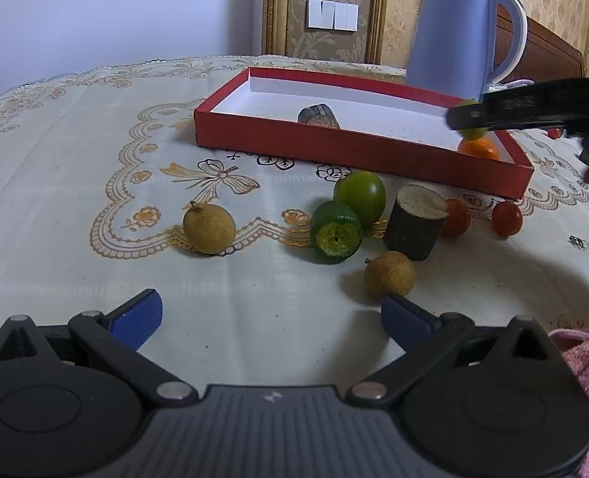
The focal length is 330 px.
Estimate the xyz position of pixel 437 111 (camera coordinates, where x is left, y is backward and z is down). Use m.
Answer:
(-0.194, -0.391, -0.165)

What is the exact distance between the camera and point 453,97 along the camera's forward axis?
0.38 metres

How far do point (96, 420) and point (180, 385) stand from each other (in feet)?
0.07

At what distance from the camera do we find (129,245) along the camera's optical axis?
0.18m

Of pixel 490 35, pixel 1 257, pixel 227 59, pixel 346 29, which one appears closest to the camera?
pixel 1 257

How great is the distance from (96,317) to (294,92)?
15.12 inches

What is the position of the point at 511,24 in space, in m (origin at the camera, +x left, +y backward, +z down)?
(-1.026, -1.043, -0.948)

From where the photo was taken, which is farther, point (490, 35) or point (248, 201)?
point (490, 35)

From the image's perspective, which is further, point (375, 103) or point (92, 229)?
point (375, 103)

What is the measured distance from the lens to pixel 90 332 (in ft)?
0.26

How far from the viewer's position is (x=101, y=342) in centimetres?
7.5

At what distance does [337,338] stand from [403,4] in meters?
1.20

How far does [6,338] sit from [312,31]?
999 millimetres

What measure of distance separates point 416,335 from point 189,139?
262mm

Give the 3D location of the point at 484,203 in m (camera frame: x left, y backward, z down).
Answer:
(-0.163, -0.251, -0.027)

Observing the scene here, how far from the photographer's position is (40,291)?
14.2 cm

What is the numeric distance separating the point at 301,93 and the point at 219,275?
315 mm

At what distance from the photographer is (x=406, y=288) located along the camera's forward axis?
158 millimetres

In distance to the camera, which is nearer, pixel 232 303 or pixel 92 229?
pixel 232 303

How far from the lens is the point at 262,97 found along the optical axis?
1.275ft

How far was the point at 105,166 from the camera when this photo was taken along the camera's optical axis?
24.5 cm

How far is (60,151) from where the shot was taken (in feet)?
0.86

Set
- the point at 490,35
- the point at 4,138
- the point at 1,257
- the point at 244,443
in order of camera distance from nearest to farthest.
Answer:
1. the point at 244,443
2. the point at 1,257
3. the point at 4,138
4. the point at 490,35
